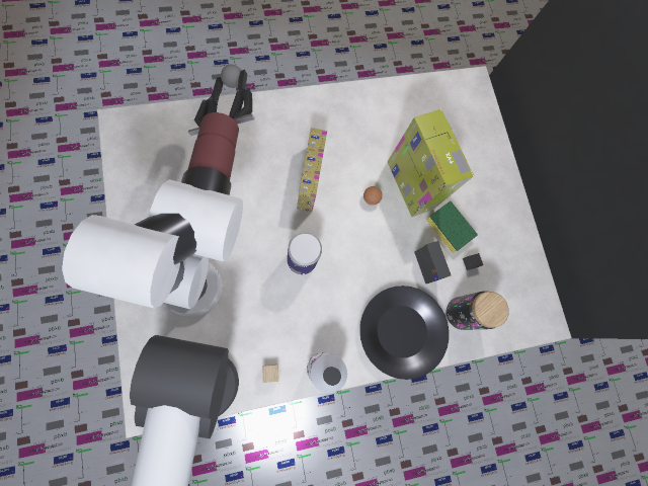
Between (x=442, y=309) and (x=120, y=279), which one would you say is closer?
(x=120, y=279)

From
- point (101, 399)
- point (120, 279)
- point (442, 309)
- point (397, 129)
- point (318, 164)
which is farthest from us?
point (101, 399)

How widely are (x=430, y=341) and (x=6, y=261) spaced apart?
1438 mm

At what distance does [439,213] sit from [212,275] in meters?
0.519

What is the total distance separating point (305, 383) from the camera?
828 mm

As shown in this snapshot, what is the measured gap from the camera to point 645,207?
28.84 inches

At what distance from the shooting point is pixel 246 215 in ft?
2.937

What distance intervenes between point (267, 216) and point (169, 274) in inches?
16.19

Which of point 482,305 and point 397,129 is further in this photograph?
point 397,129

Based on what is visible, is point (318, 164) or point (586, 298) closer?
point (318, 164)

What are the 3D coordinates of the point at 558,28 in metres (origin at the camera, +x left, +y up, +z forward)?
(-0.501, 0.458, 0.859)

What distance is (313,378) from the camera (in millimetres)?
719

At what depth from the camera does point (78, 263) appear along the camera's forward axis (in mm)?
447

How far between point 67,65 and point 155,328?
133.3 cm

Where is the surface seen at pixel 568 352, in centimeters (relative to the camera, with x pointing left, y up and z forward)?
(-93.0, -41.8, 152.7)

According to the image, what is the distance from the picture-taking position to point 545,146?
0.955 metres

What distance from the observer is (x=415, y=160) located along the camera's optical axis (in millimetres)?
819

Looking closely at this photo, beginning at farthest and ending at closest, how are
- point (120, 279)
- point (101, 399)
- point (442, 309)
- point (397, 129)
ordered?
1. point (101, 399)
2. point (397, 129)
3. point (442, 309)
4. point (120, 279)

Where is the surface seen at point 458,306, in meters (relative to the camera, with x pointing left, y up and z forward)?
(-0.277, -0.131, 0.830)

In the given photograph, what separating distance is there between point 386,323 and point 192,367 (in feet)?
1.477

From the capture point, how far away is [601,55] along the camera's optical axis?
768 millimetres

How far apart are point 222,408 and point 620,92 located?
95.3cm

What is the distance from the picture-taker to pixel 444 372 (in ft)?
4.797
